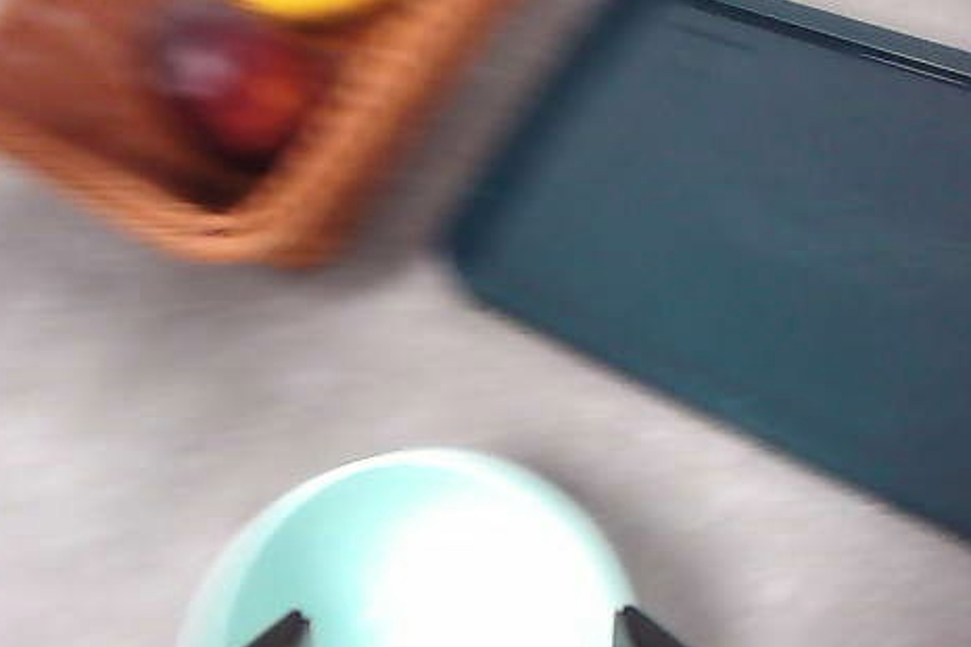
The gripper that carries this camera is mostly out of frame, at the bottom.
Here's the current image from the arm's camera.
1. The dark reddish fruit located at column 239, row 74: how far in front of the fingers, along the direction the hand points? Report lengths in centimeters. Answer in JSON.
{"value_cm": 25.5}
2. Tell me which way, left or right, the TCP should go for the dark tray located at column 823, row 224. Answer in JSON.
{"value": "right"}
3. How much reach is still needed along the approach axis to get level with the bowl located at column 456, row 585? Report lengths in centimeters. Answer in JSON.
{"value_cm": 16.1}
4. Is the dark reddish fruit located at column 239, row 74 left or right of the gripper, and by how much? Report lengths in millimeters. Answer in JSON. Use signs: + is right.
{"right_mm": -78}
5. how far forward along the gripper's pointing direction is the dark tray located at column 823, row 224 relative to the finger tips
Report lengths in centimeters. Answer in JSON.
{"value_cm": 21.8}
